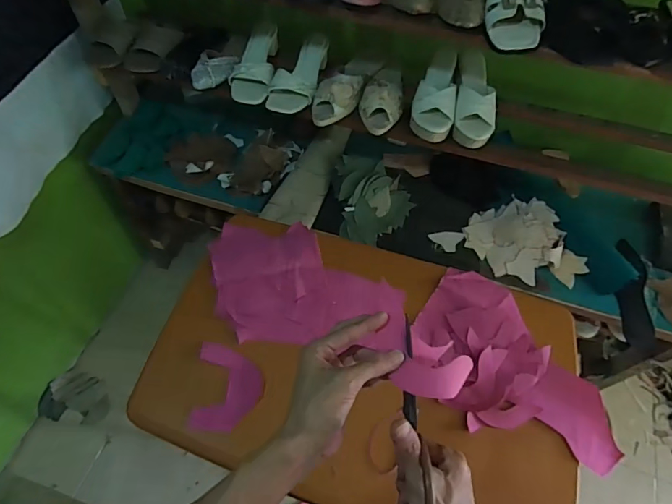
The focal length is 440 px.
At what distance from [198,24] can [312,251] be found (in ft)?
1.969

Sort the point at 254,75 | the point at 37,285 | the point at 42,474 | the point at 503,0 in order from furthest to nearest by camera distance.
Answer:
the point at 42,474 > the point at 37,285 > the point at 254,75 > the point at 503,0

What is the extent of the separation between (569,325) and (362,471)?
0.490 metres

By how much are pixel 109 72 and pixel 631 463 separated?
71.97 inches

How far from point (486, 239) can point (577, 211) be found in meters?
0.271

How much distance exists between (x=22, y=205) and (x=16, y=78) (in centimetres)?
33.4

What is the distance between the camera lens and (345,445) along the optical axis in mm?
729

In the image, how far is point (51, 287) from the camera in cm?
121.4

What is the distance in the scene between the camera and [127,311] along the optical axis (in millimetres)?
1510

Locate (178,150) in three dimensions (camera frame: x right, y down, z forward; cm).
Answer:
(-41.5, -26.6, 112.5)

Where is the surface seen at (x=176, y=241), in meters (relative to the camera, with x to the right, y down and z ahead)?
(-0.603, -0.039, 1.622)

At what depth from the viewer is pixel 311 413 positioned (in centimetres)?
40.2

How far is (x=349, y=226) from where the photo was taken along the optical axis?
3.424ft

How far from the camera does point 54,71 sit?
98.5 centimetres

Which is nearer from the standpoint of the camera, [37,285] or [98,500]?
[37,285]

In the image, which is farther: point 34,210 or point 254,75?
point 34,210

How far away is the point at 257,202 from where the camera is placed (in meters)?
1.117

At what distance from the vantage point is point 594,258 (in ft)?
3.401

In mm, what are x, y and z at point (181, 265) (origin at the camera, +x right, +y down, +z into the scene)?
(-599, 52, 1665)

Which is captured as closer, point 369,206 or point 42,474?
point 369,206

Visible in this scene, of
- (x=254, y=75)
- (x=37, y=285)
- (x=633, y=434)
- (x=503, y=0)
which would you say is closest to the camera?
(x=503, y=0)

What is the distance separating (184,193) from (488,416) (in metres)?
0.952

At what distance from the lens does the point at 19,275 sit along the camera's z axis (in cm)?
108.9
